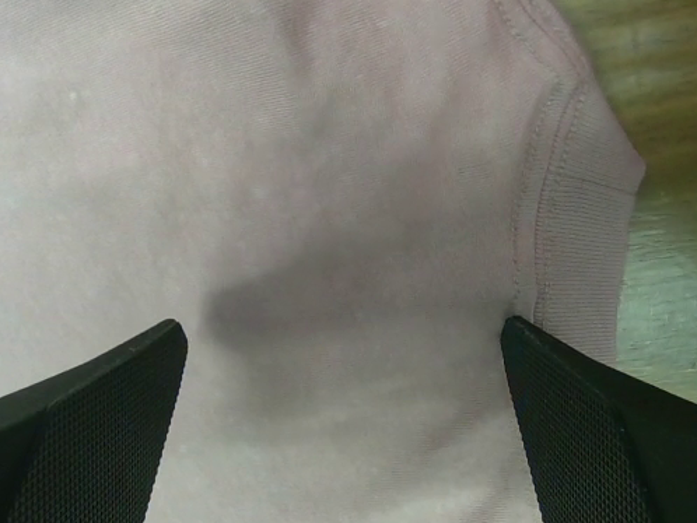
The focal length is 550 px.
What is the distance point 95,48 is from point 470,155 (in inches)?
4.09

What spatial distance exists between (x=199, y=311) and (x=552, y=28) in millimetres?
122

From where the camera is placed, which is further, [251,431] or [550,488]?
[251,431]

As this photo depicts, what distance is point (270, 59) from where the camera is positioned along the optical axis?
14.0 centimetres

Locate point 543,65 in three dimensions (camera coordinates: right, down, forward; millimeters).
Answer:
(47, -47, 129)

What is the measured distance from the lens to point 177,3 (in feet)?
0.46

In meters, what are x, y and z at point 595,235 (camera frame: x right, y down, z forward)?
(0.063, -0.007, 0.139)

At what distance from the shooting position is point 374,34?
13.4 cm

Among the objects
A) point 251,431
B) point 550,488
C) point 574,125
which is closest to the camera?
point 550,488

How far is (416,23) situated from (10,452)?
11.9 centimetres

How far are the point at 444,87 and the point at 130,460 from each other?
0.11 meters

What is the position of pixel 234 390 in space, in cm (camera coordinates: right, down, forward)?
(-3.5, 4.0, 17.2)

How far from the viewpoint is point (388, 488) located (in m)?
0.17

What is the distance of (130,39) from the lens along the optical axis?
0.476 ft

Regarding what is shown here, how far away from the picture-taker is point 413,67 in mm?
135

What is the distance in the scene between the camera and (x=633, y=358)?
0.15m

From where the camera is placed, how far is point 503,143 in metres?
0.14

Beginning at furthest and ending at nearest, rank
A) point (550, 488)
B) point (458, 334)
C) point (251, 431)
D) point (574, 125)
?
point (251, 431), point (458, 334), point (574, 125), point (550, 488)

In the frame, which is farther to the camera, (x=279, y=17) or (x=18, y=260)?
(x=18, y=260)

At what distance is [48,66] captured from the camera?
0.497ft

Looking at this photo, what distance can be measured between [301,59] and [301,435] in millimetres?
111

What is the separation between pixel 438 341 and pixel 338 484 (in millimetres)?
60
